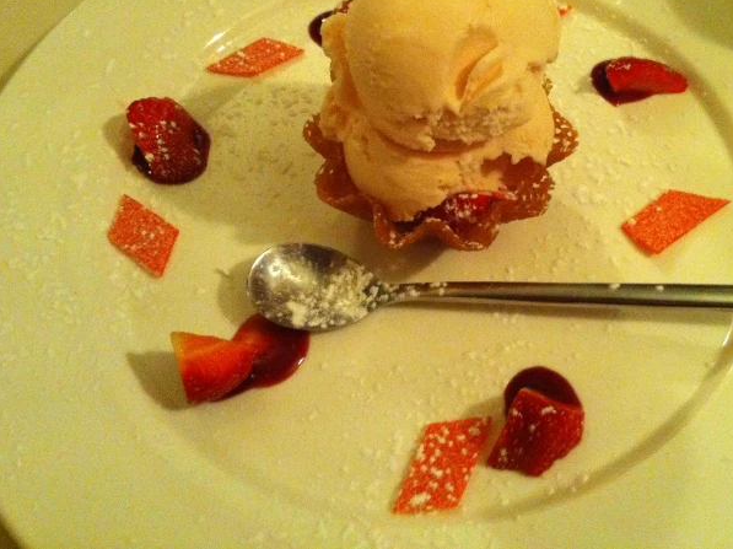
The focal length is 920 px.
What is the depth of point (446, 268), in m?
0.298
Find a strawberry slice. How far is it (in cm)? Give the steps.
Position in the image: (537, 423)
Edge pixels: (517, 471), (556, 372)
Size in the image = √((556 - 517)² + (471 - 372)²) = 106 px
Real size ≈ 2.9 cm
Depth = focal length · real size / size in the image = 920 · 2.9 / 106 = 25.2 cm
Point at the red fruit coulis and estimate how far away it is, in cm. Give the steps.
Position in the image: (542, 386)
Edge pixels: (508, 382), (576, 392)
Size in the image = √((576 - 508)² + (392 - 382)²) = 69 px
Real size ≈ 2.0 cm
Depth = focal length · real size / size in the image = 920 · 2.0 / 69 = 26.7 cm
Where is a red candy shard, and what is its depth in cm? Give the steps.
Position in the image: (669, 219)
Edge pixels: (629, 236), (728, 200)
Size in the image = √((728 - 629)² + (236 - 200)²) = 105 px
Real size ≈ 3.5 cm
Depth = focal length · real size / size in the image = 920 · 3.5 / 105 = 30.7 cm
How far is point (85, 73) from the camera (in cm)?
32.7
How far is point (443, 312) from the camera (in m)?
0.287
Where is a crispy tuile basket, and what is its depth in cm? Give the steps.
Position in the image: (429, 225)
Edge pixels: (318, 195), (549, 193)
Size in the image = √((549 - 318)² + (195 - 193)²) = 231 px
Real size ≈ 7.2 cm
Depth = focal length · real size / size in the image = 920 · 7.2 / 231 = 28.7 cm
